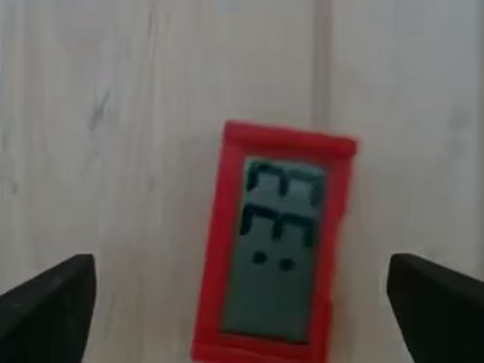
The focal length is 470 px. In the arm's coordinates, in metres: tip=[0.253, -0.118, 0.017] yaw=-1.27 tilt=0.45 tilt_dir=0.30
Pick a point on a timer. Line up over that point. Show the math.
Timer: at (276, 251)
Spot straight below the gripper: (236, 267)
Offset right in the picture: about 0.010 m
Offset up in the picture: about 0.004 m
Picture right, in the arm's axes = (cos(yaw), sin(yaw)) = (cos(-1.27), sin(-1.27)) = (0.296, -0.955)
Picture up, in the arm's axes = (-sin(yaw), cos(yaw)) = (0.955, 0.296)
Move = offset right * picture right + offset up * picture up = 0.010 * (0.296, -0.955) + 0.004 * (0.955, 0.296) = (0.007, -0.008) m
New position = tip + move = (0.253, -0.118) + (0.007, -0.008) = (0.260, -0.126) m
Length of the move = sqrt(0.007^2 + (-0.008)^2) = 0.011 m
Lined up before the move (within 0.02 m)? 0.011 < 0.02, so yes
